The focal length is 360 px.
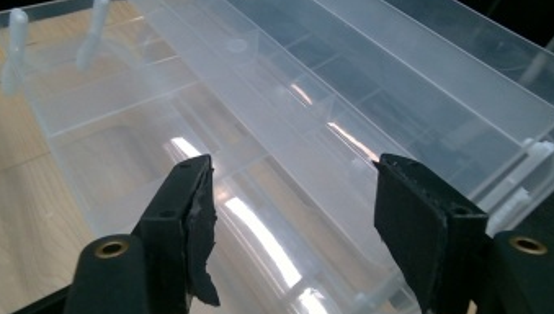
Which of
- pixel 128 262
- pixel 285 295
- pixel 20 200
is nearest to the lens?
pixel 128 262

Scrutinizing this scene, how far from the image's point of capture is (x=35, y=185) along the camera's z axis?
32.0 cm

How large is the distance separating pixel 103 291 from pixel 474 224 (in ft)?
0.227

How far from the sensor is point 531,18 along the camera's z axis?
1.594 metres

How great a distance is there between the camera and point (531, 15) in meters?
1.586

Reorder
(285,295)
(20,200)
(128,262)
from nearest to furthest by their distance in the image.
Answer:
(128,262), (285,295), (20,200)

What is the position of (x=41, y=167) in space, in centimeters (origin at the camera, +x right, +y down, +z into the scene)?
(-22.6, 1.0, 33.2)

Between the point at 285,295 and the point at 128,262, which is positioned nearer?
the point at 128,262

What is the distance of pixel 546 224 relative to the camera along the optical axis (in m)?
1.185

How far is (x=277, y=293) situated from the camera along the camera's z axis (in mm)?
286

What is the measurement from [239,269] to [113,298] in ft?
0.821

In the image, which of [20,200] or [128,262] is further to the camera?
[20,200]

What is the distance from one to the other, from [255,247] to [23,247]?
19.1 cm

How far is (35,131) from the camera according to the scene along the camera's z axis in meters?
0.358

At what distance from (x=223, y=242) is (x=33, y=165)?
200 millimetres

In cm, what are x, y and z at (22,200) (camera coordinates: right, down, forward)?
(-22.8, 3.9, 30.9)

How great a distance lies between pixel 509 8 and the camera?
5.354 feet

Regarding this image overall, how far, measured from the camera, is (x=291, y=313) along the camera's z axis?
27.8cm

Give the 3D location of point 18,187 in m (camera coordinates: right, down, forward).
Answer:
(-0.237, 0.028, 0.317)

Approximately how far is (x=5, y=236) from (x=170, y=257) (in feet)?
0.988

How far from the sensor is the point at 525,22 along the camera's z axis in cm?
161.5
